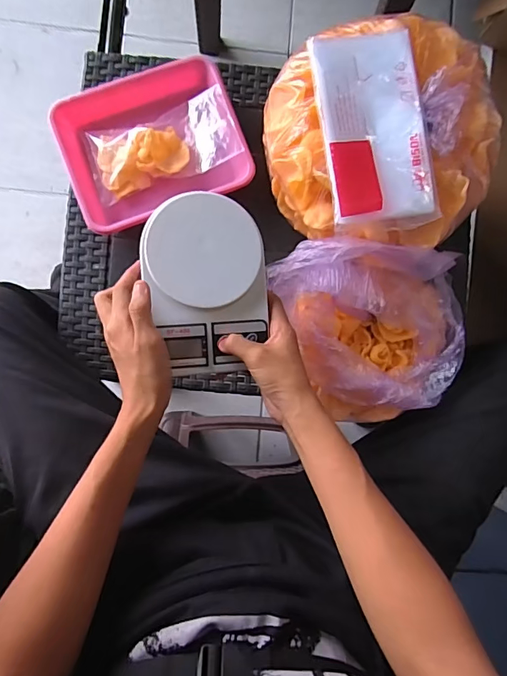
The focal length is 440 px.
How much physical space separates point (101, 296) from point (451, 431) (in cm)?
39.8

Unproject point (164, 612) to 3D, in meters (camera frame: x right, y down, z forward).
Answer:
(-0.072, 0.223, 0.356)

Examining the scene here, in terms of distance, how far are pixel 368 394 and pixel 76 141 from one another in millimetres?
480

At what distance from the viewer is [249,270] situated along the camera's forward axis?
448mm

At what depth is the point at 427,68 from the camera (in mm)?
489

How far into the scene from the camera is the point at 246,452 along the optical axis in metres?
1.011

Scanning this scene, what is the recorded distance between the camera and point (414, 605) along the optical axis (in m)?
0.340

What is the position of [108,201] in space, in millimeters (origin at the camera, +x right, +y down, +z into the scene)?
(-188, -177, 568)

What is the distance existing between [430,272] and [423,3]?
1.054 m

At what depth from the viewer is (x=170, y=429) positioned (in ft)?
3.165

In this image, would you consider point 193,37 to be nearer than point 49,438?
No

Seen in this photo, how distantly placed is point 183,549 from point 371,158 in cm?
43.0

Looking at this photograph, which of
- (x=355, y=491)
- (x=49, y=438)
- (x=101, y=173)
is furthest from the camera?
(x=101, y=173)

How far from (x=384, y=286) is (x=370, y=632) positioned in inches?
13.39

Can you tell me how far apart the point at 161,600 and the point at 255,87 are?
0.615m

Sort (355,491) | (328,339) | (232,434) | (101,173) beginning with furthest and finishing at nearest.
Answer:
(232,434), (101,173), (328,339), (355,491)

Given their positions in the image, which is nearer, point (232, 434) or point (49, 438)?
point (49, 438)

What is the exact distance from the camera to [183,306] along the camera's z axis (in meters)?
0.441

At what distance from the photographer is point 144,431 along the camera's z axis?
0.394 metres

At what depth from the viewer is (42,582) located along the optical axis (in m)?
0.333

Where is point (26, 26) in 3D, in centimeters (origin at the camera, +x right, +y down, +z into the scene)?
(-52.7, -72.5, 101.5)

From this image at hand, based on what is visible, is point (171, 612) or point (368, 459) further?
point (368, 459)

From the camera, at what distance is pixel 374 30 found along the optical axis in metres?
0.489
